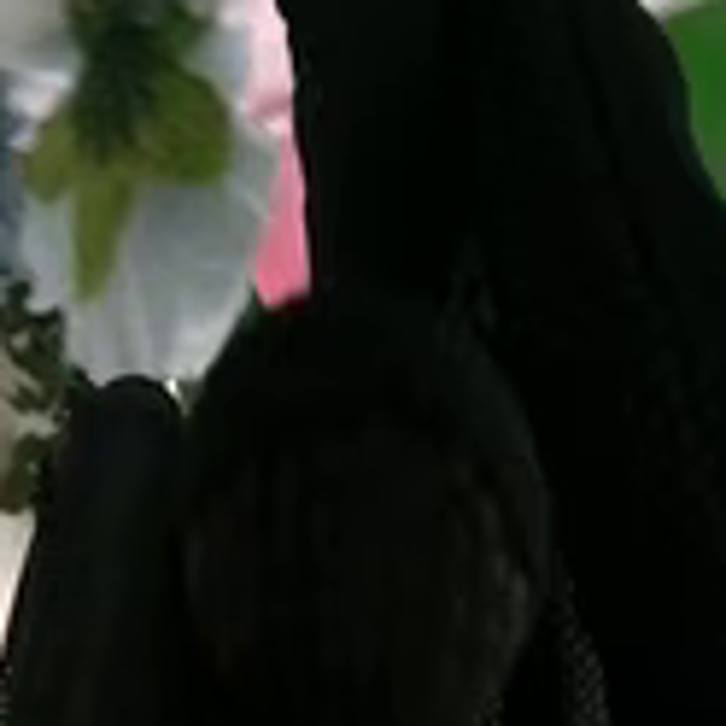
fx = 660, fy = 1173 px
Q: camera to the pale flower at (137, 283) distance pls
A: About 11.1 cm
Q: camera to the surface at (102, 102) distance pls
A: About 11.2 cm
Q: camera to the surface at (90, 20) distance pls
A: About 11.7 cm
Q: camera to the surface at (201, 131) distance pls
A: About 11.1 cm
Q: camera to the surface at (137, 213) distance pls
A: About 11.0 cm
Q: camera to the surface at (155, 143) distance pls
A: About 11.0 cm
